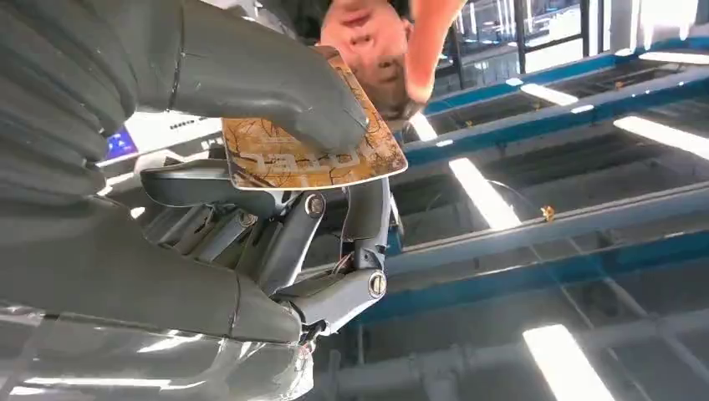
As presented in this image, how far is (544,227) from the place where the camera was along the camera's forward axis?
2.375 m
